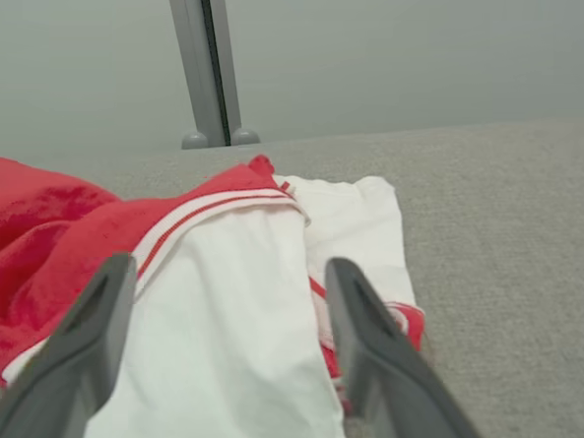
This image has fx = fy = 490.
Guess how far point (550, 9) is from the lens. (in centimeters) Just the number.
57.4

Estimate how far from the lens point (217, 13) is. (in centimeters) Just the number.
58.0

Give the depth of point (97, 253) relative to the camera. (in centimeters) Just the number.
20.0

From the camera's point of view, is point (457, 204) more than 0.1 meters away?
Yes.

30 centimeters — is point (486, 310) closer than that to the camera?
Yes.

